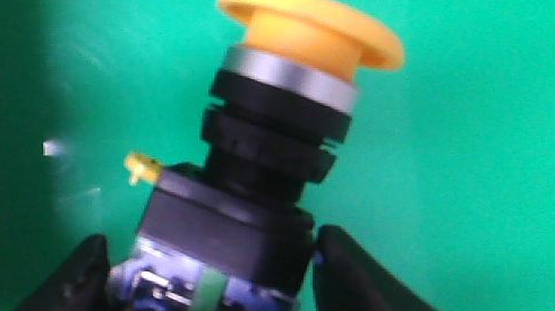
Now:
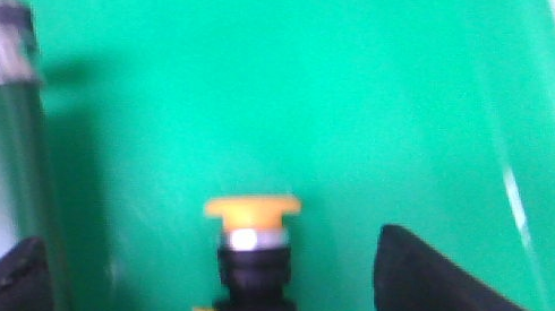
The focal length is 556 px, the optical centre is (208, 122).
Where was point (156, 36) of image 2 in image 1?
out of view
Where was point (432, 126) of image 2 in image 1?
out of view
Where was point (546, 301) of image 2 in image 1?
out of view
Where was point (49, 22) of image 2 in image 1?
out of view
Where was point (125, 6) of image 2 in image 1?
out of view
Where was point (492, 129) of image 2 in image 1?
out of view
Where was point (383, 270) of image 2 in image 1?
on the gripper
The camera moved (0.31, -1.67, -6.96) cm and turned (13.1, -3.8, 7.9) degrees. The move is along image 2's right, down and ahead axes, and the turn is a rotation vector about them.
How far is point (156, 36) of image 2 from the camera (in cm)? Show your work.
In image 1: out of view, so can't triangulate
Depth by eye ≈ 25.6 cm
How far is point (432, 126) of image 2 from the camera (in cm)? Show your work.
In image 1: out of view, so can't triangulate
Depth by eye ≈ 26.0 cm
